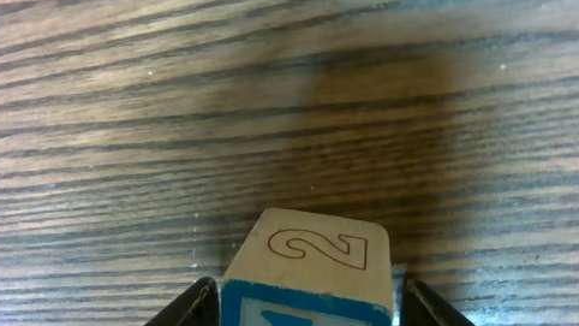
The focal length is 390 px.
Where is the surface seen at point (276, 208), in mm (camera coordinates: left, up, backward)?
(3, -11, -96)

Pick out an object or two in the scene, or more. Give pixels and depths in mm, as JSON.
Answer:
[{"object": "wooden block", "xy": [309, 258], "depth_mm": 78}]

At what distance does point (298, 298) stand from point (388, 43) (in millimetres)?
53

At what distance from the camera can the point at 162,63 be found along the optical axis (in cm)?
9.1

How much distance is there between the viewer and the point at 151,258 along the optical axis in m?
0.108

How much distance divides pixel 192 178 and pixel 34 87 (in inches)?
1.82

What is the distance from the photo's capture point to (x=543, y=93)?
0.250ft

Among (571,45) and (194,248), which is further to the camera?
(194,248)

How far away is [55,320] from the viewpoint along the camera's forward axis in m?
0.123

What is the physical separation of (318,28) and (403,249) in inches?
2.15

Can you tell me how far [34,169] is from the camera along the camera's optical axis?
0.107 m

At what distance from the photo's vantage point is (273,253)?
0.259 ft

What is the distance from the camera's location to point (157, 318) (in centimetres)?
7.3

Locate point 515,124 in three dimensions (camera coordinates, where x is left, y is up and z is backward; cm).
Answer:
(-4.8, 0.8, -7.9)

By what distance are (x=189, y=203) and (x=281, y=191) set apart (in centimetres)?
2.5

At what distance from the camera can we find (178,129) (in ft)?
0.312
